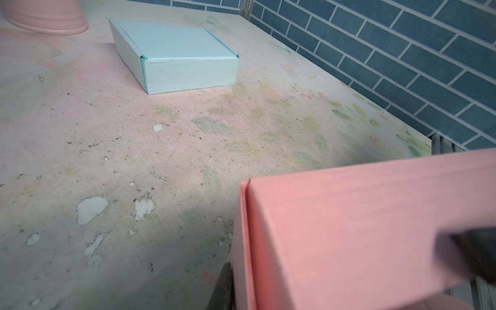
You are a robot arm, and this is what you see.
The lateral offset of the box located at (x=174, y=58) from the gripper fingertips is 0.082 meters to the left.
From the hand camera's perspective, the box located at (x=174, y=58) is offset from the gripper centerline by 0.106 meters up.
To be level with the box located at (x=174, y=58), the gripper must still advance 0.198 meters.
